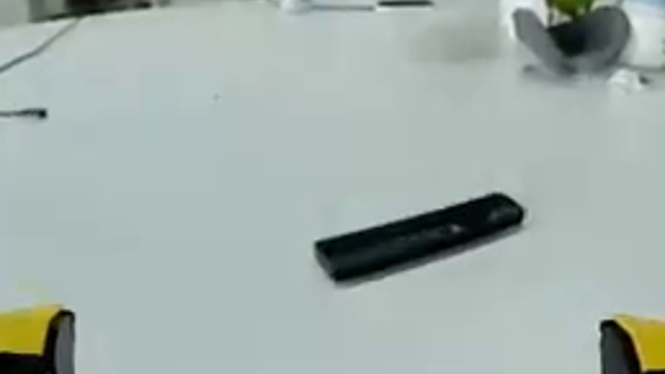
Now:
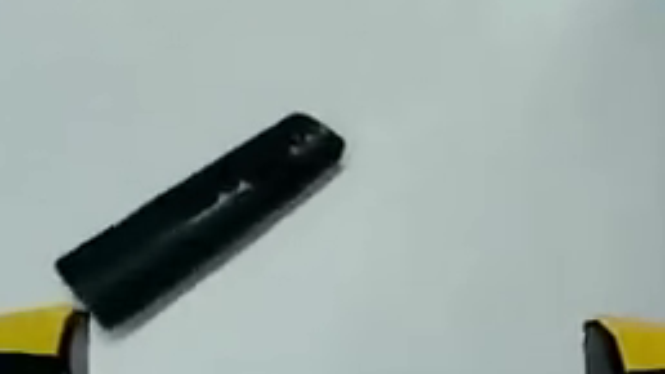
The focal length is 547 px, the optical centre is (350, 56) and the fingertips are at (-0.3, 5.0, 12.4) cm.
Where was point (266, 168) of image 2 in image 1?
[472, 221]
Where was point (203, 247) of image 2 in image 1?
[417, 252]
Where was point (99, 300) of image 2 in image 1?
[340, 262]
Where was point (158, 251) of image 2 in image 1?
[389, 248]
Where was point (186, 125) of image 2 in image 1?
[425, 194]
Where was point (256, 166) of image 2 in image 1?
[465, 218]
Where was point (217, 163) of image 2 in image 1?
[441, 211]
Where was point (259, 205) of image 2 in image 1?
[460, 238]
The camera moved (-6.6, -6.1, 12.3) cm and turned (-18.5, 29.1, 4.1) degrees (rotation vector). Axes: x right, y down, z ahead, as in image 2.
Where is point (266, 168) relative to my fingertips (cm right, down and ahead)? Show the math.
In image 1: (472, 221)
Lens distortion: small
Corrected for the turn = (472, 221) rotated by (18.5, -29.1, -4.1) degrees = (191, 38)
Parallax in y = 38 − 168 = -130 px
Pixels from centre = 38 − 56 = -18 px
Depth = (focal length × move down − pixels from centre × move ahead) ÷ parallax = (547 × (-6.1) − (-18) × 12.3) ÷ (-130) = (-3336.7 − (-221.4)) ÷ (-130) = -3115.3 ÷ (-130) = 24.0 cm
Right of the camera ≈ -3.8 cm
Down from the camera ≈ 5.1 cm
From the fingertips = (right, down, depth) − fingertips = (-3.8, 5.1, 24.0) − (-0.3, 5.0, 12.4) = (-3.5, 0.1, 11.6) cm
Would closing now pinch that exact spot? no
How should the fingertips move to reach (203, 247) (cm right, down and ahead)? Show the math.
In image 1: (417, 252)
Lens distortion: large, but it has little effect on this depth
Corrected for the turn = (417, 252) rotated by (18.5, -29.1, -4.1) degrees = (138, 75)
Parallax in y = 75 − 247 = -172 px
Pixels from centre = 75 − 56 = 19 px
Depth = (focal length × move down − pixels from centre × move ahead) ÷ parallax = (547 × (-6.1) − 19 × 12.3) ÷ (-172) = (-3336.7 − 233.7) ÷ (-172) = -3570.4 ÷ (-172) = 20.8 cm
Right of the camera ≈ -6.0 cm
Down from the camera ≈ 7.8 cm
From the fingertips = (right, down, depth) − fingertips = (-6.0, 7.8, 20.8) − (-0.3, 5.0, 12.4) = (-5.7, 2.8, 8.4) cm
Would closing now pinch that exact spot? no
